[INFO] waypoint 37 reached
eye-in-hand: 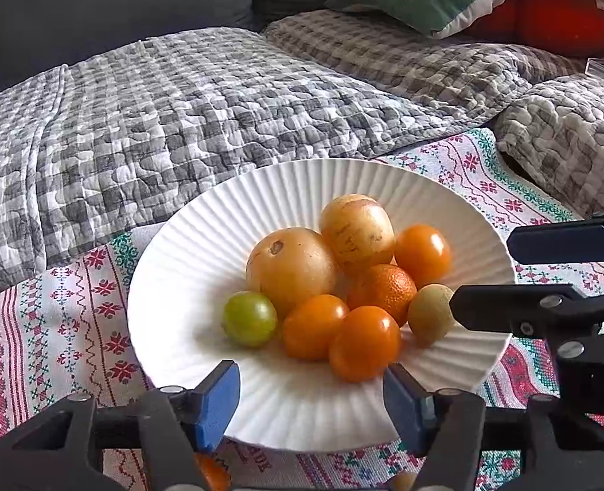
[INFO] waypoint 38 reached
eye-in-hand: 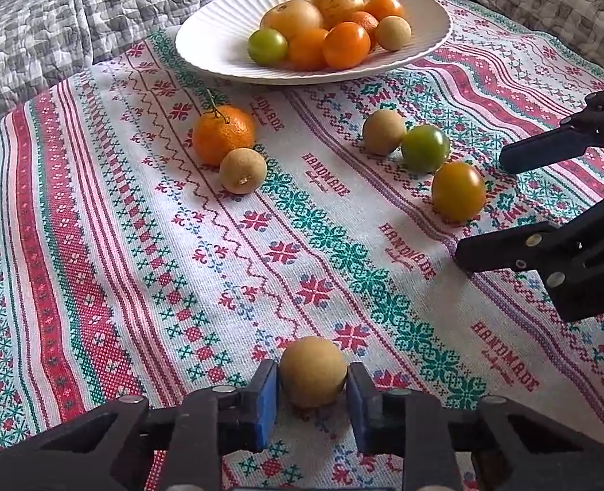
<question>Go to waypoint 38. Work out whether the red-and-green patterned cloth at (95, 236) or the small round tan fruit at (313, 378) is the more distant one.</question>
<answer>The red-and-green patterned cloth</answer>
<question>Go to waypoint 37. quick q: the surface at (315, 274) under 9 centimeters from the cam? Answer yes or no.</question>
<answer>No</answer>
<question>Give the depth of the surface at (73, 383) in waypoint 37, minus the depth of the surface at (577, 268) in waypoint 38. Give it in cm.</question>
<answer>8.6 centimeters</answer>
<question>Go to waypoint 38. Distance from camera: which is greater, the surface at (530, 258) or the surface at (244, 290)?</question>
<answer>The surface at (244, 290)</answer>
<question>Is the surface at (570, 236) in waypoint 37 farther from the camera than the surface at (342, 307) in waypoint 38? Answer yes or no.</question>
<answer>No</answer>
